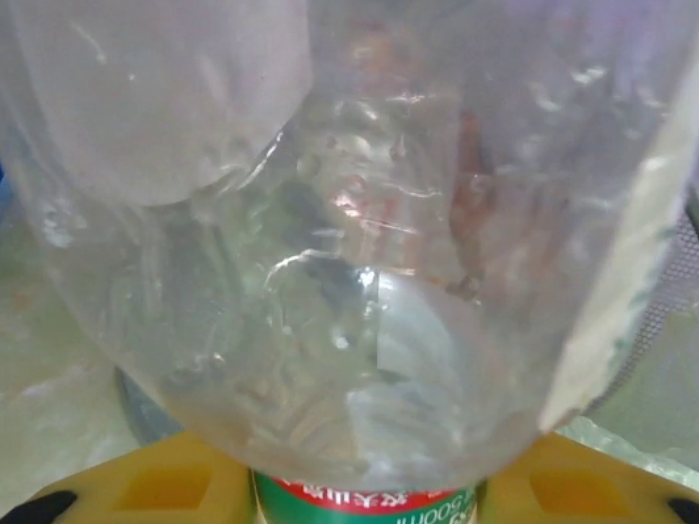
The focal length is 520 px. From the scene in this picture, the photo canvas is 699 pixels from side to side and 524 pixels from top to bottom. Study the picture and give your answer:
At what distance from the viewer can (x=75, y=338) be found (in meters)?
0.340

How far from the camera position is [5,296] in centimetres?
32.8

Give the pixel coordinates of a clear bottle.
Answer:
(335, 248)

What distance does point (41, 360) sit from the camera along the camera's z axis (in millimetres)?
324

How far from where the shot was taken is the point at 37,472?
30.0cm

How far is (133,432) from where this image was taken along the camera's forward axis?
1.098 feet

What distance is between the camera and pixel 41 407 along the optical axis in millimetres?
314

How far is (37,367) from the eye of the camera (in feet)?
1.057

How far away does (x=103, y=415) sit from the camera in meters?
0.331
